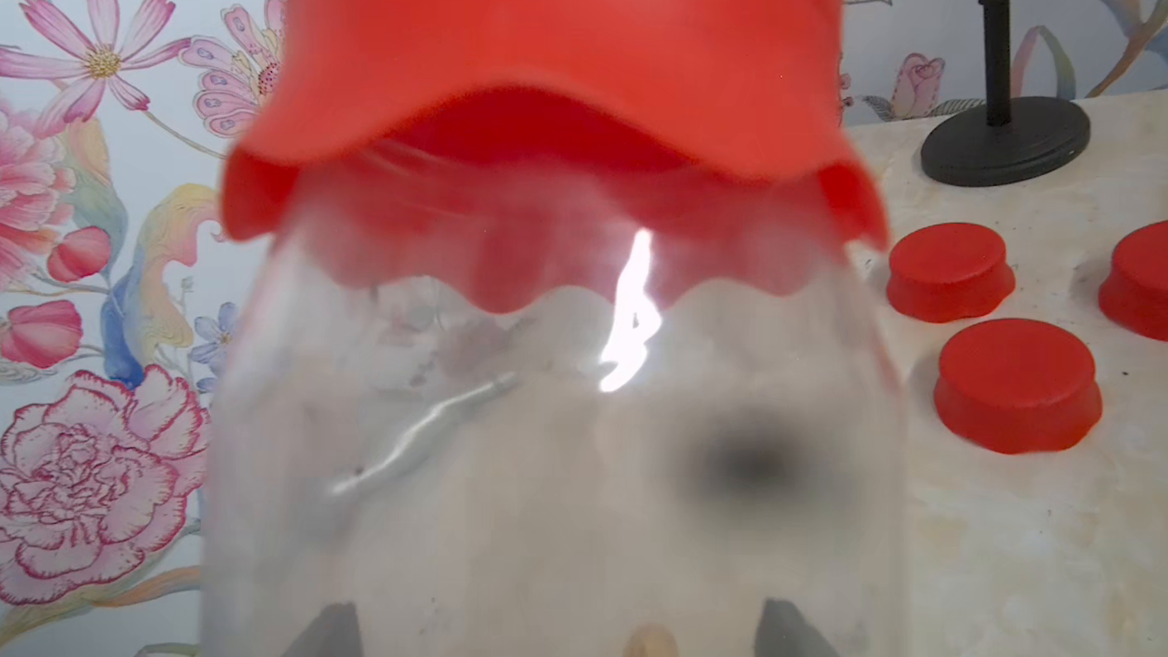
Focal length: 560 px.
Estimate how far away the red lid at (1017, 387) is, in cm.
30.1
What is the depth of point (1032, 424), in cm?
28.1
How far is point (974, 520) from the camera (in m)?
0.277
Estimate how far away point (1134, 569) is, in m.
0.236
